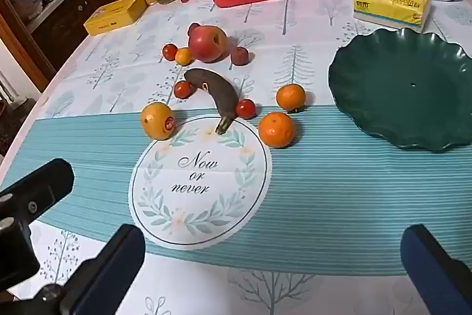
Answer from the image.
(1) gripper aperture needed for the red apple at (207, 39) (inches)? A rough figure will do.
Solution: ~3 in.
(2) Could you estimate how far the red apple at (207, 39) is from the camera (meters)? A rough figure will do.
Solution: ~0.50 m.
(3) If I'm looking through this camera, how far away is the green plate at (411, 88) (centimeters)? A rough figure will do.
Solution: ~40 cm.
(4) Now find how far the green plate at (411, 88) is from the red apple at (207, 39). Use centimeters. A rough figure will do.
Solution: ~34 cm.
